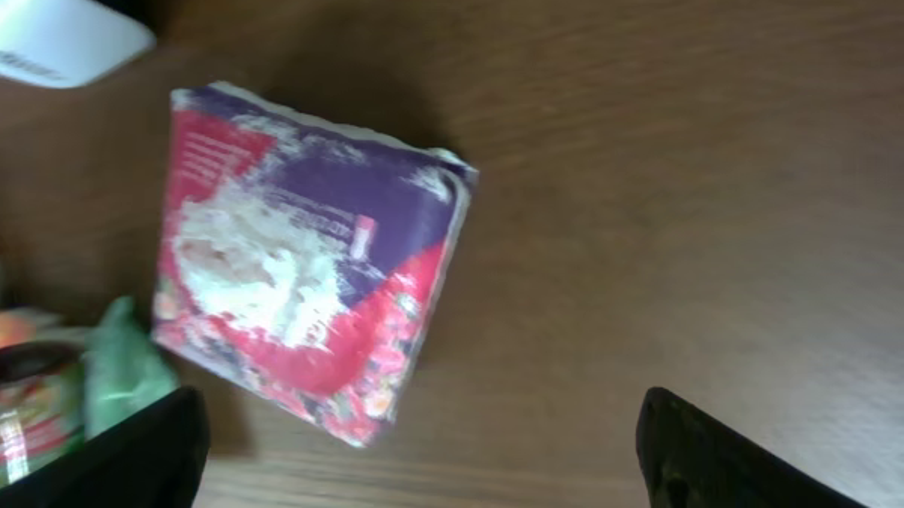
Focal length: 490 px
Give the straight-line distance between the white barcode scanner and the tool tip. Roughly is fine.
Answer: 11 inches, roughly.
